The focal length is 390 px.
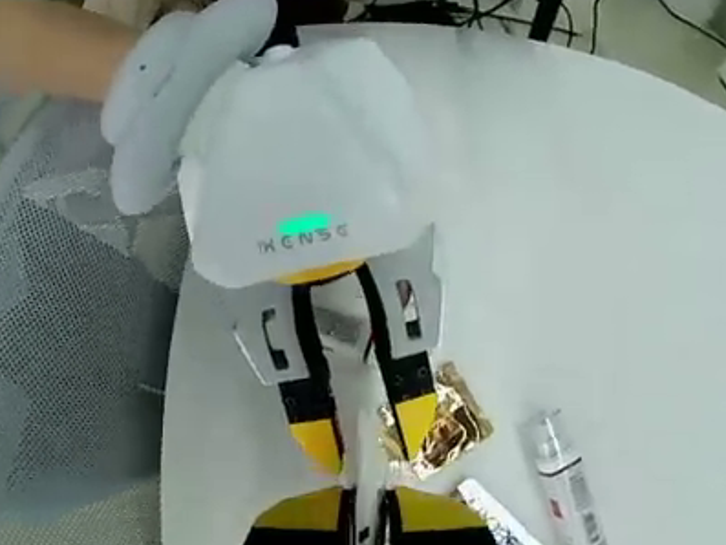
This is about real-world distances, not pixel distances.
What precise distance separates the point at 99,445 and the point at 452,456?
29.6 centimetres

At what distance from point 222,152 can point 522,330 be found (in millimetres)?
260

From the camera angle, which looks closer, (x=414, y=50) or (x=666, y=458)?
(x=666, y=458)

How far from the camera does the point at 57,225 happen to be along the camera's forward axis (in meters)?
0.24

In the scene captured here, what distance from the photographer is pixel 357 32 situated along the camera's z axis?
421 mm

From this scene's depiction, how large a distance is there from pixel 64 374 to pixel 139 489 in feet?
0.49

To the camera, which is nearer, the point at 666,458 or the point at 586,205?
the point at 666,458

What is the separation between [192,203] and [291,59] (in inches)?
1.55

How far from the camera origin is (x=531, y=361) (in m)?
0.27

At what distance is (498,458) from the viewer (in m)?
0.24

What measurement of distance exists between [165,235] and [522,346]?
0.34 m

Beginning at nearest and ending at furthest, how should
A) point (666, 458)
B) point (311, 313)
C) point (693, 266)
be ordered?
point (311, 313)
point (666, 458)
point (693, 266)

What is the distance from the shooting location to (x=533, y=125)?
35.3 cm

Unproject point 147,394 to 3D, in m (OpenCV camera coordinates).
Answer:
(-0.210, 0.111, 0.318)

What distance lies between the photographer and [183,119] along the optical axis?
0.07m

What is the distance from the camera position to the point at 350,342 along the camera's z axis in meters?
0.25

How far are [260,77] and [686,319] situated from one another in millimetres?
391

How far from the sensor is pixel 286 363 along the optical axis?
0.526ft

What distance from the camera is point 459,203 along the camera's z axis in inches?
12.52

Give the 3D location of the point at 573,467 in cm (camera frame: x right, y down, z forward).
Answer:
(14.4, 12.9, 20.9)

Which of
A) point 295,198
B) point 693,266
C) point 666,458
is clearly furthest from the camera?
point 693,266

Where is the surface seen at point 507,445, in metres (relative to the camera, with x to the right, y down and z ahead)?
(0.104, 0.122, 0.243)

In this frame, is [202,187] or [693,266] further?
[693,266]
